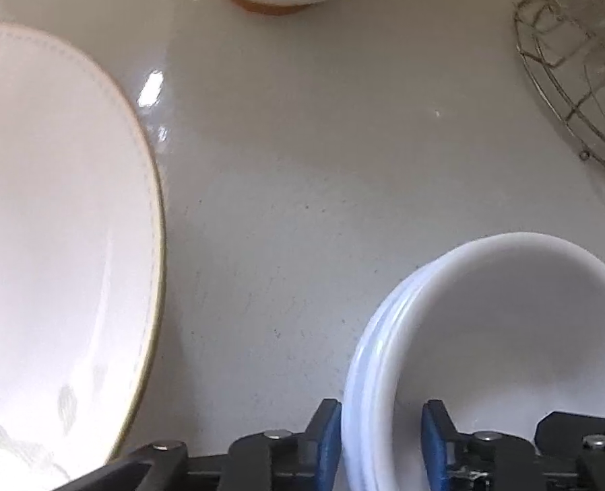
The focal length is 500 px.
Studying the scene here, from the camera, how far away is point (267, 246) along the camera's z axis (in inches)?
7.79

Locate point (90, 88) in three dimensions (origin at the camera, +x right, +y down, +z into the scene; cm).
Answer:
(-6.9, -5.1, 14.6)

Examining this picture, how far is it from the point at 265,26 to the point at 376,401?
19.7 cm

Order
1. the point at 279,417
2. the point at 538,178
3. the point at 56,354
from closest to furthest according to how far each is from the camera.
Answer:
the point at 56,354, the point at 279,417, the point at 538,178

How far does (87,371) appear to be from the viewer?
13.8cm

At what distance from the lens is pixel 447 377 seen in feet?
0.564

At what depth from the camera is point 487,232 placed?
0.224 m

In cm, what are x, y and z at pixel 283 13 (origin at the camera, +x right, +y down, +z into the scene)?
(-1.3, -12.1, 24.4)

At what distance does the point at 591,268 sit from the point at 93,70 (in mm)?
174

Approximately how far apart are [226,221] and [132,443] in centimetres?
9.1

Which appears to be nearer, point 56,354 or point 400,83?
point 56,354

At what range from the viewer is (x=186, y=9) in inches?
9.25

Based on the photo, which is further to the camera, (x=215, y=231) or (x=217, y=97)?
(x=217, y=97)

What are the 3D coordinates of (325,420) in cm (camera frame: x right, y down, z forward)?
(0.5, 4.6, 12.6)

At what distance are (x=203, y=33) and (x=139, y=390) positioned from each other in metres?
0.179

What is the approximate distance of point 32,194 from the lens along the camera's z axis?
16.1 centimetres

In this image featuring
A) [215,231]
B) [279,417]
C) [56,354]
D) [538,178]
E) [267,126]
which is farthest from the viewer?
[538,178]

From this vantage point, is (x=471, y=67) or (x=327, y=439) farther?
(x=471, y=67)

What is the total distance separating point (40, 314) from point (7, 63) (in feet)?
0.297

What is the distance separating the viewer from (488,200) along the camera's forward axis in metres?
0.230

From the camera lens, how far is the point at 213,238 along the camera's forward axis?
0.194 metres

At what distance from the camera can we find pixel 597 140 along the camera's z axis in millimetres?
264

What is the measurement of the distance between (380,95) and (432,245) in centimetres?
8.0
